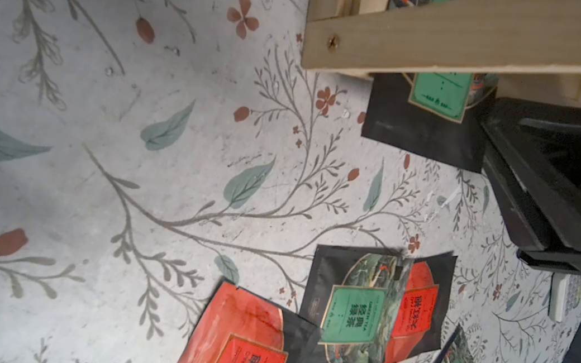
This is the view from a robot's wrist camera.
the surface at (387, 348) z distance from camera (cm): 28
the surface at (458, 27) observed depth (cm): 13
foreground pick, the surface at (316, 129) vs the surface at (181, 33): surface at (181, 33)
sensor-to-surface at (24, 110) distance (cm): 12
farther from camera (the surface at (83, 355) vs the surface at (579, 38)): surface at (83, 355)
